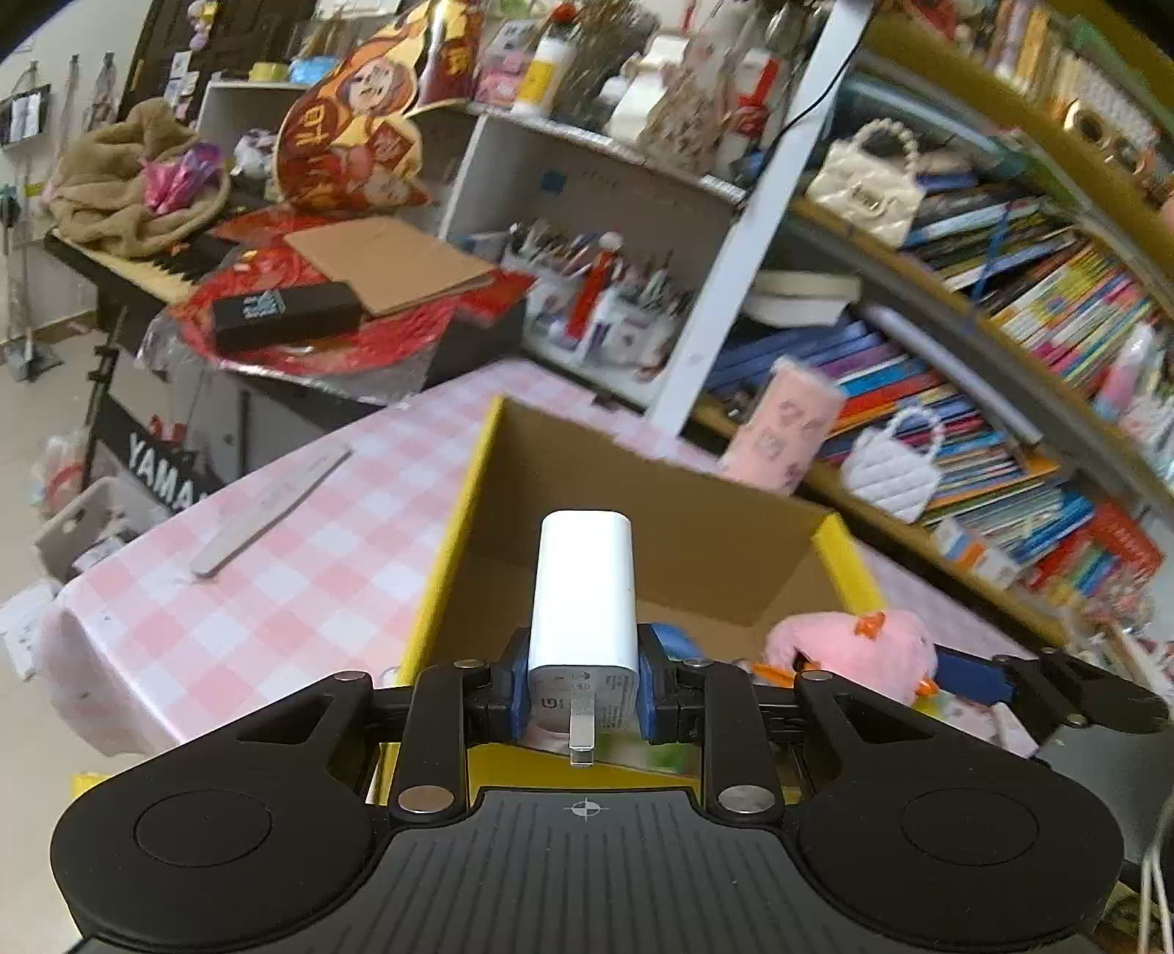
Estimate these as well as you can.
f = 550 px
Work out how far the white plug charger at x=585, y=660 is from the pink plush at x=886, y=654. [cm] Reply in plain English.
13.7 cm
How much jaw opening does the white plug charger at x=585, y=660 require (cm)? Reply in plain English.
Close to 2.5 cm.
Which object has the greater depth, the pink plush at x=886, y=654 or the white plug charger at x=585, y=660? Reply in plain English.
The pink plush sits farther back.
